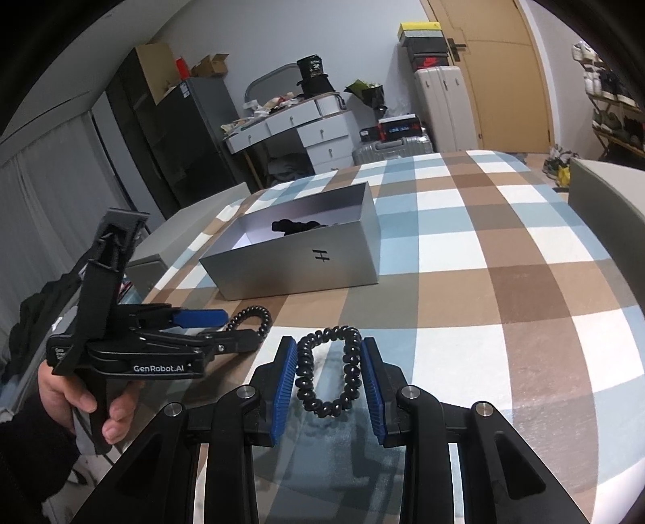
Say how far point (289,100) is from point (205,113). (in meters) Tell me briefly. Best guess: 0.72 m.
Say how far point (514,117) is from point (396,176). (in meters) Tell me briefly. Best guess: 1.96 m.
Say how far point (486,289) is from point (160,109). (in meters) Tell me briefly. Best guess: 2.60 m.
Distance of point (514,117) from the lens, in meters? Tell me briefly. Somewhere near 1.26 m.
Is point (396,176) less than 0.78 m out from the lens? yes
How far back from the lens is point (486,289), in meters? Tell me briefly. About 0.17 m.
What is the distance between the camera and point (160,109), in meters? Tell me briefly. Depth: 1.44 m.
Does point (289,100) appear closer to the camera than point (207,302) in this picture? no
